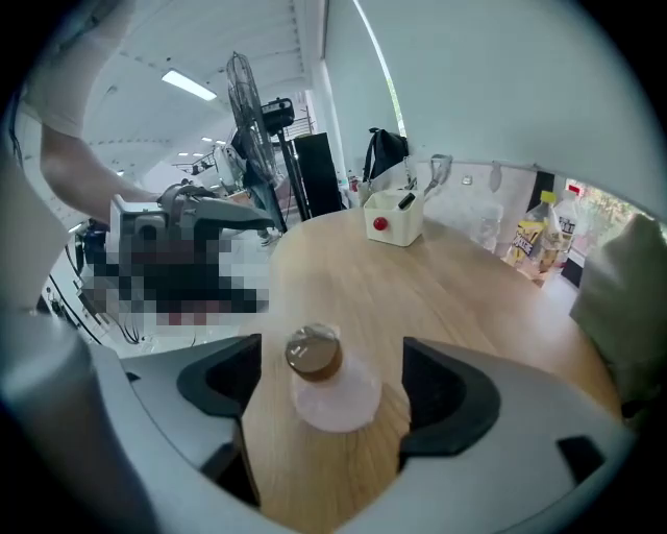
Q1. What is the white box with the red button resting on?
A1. It is resting on the wooden-looking table.

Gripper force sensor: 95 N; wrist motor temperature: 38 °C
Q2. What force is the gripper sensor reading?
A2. The gripper force sensor reads 95 N.

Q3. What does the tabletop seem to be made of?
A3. It seems to be made of light-coloured wood.

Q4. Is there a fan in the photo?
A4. Yes, a fan on a stand is in the background.

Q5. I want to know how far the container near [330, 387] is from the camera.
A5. Roughly 5.4 in

